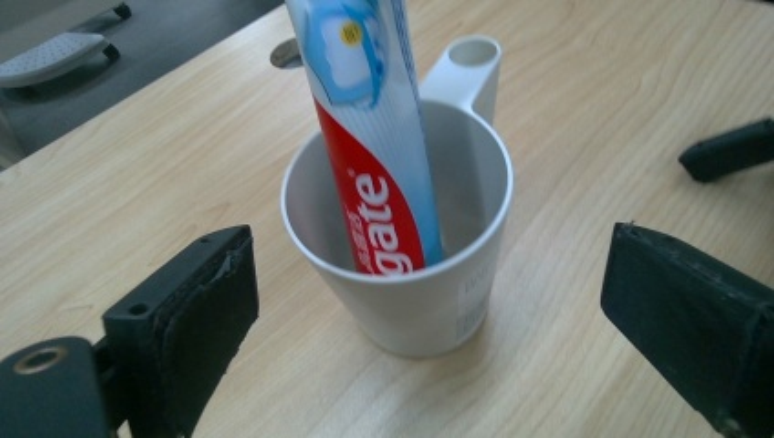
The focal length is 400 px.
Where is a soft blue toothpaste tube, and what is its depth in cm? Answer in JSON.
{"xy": [351, 31], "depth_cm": 9.8}
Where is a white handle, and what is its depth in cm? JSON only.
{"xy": [460, 79], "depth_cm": 14.8}
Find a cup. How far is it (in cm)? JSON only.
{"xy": [417, 311], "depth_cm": 13.4}
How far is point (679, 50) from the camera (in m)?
0.281
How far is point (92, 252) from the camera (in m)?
0.260
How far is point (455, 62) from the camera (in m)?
0.161
